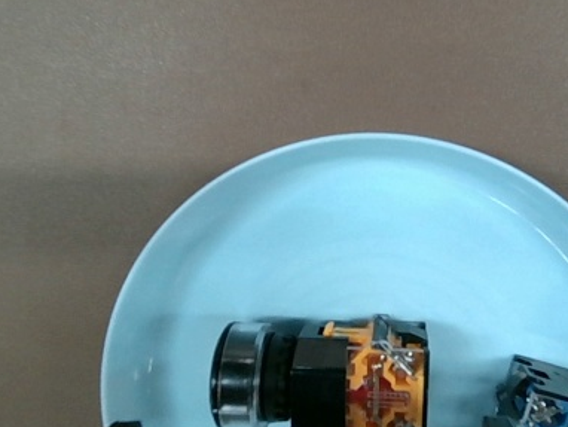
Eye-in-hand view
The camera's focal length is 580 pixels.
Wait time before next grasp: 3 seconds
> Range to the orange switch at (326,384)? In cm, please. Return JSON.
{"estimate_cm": 17.5}
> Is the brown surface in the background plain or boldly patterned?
Plain
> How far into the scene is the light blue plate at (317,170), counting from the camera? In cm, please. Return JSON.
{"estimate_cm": 19.0}
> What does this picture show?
A round, pale plate on a brown surface holds an electrical switch-like part, with another small component partly in view at the right.
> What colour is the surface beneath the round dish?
The surface is brown.
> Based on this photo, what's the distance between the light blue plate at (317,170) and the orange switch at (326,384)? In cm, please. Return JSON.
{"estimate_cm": 6.8}
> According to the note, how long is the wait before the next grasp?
The wait is 3 seconds.
